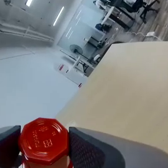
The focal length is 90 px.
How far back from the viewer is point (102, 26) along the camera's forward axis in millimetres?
5047

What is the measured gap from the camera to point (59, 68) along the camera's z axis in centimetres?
266.1

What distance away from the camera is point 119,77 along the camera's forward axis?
455mm

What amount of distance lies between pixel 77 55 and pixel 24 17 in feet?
10.610

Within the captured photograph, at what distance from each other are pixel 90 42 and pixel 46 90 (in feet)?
15.406

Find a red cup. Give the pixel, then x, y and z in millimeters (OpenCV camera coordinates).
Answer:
(44,150), at (-29, 58, 65)

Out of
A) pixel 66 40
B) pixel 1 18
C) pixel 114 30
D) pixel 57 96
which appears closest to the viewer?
pixel 57 96

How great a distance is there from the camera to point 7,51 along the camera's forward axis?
169.2cm

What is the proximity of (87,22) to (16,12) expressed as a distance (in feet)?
12.676

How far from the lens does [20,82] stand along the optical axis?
1208 millimetres

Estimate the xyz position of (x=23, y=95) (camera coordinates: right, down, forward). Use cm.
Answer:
(-78.2, 15.9, 105.6)

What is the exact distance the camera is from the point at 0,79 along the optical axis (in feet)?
3.104

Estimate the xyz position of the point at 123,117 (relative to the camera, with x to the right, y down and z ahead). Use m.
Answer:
(0.123, 0.099, 0.292)

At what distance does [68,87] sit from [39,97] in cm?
106.0

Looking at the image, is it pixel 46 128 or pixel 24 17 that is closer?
pixel 46 128

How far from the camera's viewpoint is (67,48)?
5.454m

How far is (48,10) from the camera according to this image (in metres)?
4.115

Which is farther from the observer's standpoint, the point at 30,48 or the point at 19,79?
the point at 30,48
